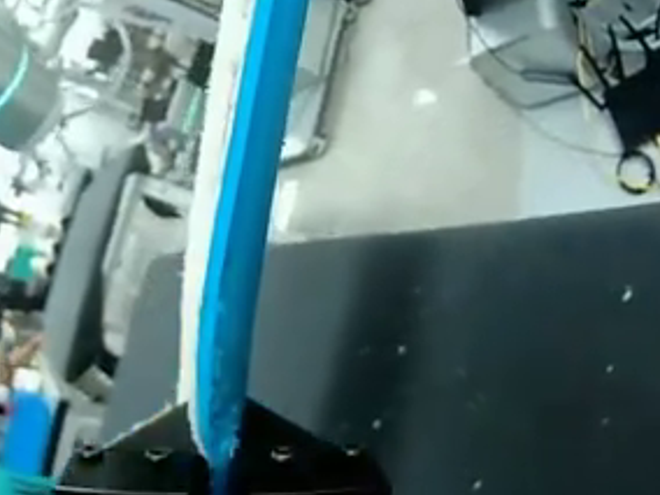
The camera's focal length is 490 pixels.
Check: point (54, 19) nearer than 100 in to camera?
yes
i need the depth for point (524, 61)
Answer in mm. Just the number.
858
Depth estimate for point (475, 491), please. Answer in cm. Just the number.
19
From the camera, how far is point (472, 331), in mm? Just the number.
229
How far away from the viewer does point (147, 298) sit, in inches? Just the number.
26
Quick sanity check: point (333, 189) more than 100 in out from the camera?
no
